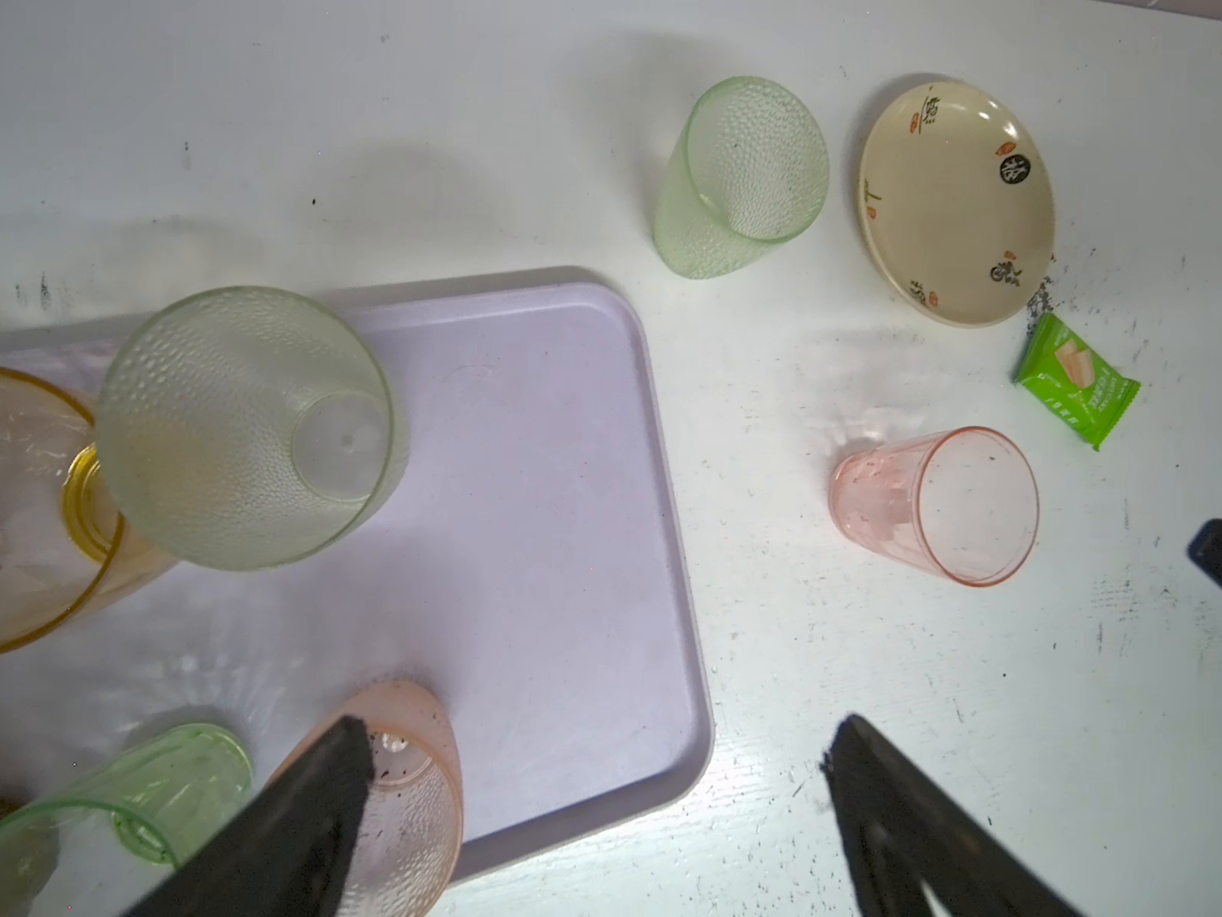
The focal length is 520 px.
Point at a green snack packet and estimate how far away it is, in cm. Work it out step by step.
Position in the image: (1076, 383)
Edges: (1030, 345), (1120, 418)
Apparent size = √((1120 − 1030)² + (418 − 345)²) = 116 px
Real size ≈ 8.0 cm
Depth = focal length × real size ÷ apparent size = 520 × 8.0 ÷ 116 = 35.9 cm
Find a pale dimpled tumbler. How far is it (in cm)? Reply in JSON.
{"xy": [908, 501], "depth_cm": 25.0}
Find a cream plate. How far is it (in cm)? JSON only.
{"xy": [954, 196], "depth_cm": 35.0}
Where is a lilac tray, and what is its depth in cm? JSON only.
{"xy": [505, 590], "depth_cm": 27.5}
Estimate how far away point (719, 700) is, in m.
0.301
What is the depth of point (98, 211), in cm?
24.7
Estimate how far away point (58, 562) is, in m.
0.235
